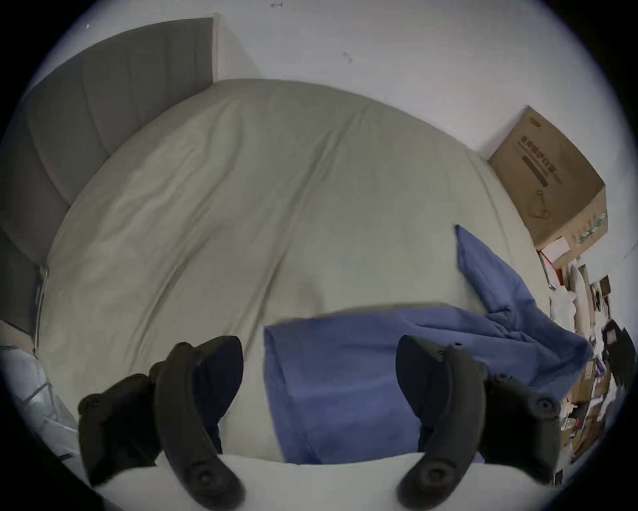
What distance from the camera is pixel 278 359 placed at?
0.495 feet

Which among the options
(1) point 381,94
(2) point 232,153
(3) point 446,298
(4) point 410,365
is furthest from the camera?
(1) point 381,94

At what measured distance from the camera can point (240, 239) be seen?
0.647 feet

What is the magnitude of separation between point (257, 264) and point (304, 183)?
138 mm

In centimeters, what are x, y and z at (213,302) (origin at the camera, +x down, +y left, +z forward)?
(4.4, 10.3, 16.1)

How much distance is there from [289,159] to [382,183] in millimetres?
159

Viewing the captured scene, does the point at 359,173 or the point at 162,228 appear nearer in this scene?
the point at 162,228

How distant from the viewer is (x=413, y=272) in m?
0.223

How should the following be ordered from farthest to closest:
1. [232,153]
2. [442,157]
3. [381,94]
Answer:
[381,94] → [442,157] → [232,153]

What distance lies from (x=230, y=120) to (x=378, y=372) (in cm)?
51.4

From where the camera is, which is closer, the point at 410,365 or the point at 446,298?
the point at 410,365

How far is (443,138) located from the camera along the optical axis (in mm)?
583

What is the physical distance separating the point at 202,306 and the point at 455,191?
0.520 m

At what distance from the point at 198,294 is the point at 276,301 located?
8.1 cm

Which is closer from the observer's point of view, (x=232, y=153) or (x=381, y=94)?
(x=232, y=153)

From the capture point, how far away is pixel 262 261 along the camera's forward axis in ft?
0.627

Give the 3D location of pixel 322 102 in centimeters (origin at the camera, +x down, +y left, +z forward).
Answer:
(-46.6, -0.9, 45.2)

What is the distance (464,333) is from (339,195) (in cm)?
25.5

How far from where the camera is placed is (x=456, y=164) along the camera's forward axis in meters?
0.460

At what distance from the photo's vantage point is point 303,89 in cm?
51.2

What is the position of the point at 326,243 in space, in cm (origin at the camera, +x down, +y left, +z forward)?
(-1.5, -0.9, 21.7)

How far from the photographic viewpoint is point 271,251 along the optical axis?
7.81 inches

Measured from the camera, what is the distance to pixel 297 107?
40.2 centimetres
